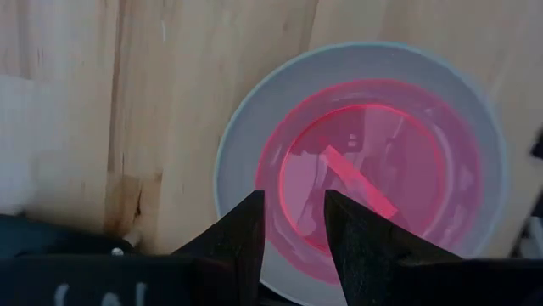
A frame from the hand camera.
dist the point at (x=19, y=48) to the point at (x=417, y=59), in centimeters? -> 29.2cm.
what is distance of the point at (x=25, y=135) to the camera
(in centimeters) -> 21.7cm.
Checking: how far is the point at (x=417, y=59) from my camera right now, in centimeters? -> 19.5cm.
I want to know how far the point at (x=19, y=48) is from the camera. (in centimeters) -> 20.1cm.
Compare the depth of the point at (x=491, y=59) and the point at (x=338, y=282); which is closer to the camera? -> The point at (x=491, y=59).
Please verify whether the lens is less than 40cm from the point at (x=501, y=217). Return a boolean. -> True
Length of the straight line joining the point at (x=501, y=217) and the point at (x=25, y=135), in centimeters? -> 39.0cm.
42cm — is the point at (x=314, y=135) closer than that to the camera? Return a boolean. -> True
